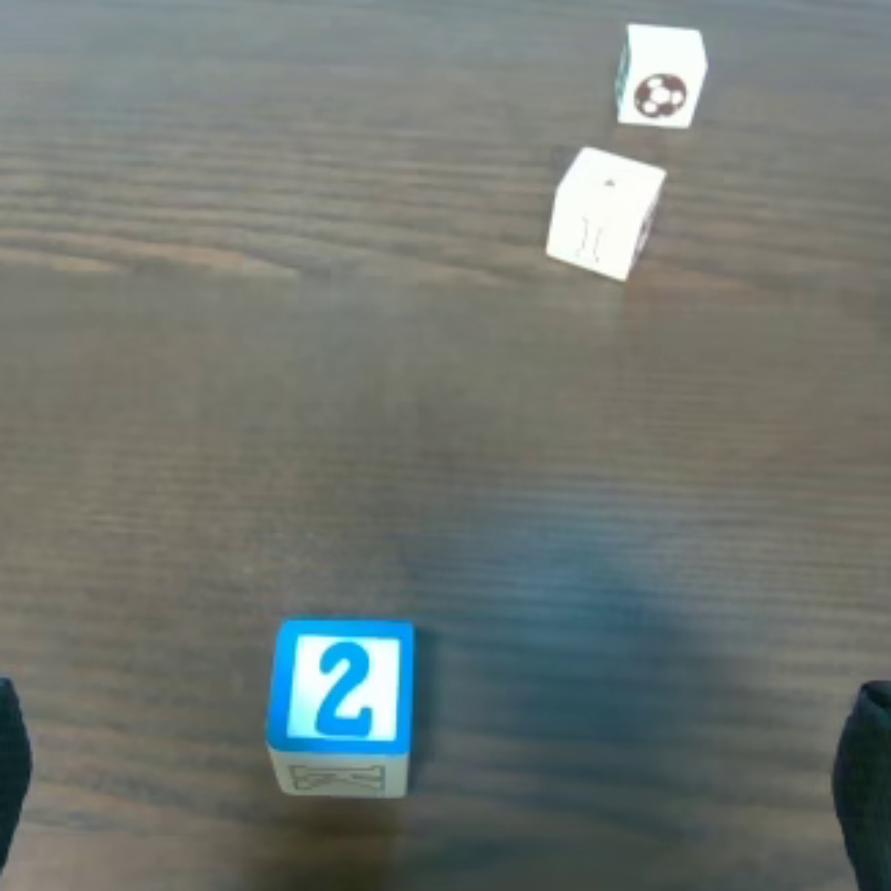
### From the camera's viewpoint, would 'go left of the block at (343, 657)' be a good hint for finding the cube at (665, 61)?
no

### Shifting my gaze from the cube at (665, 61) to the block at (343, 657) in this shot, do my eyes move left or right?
left

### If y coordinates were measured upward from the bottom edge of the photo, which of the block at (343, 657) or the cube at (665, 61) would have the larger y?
the cube

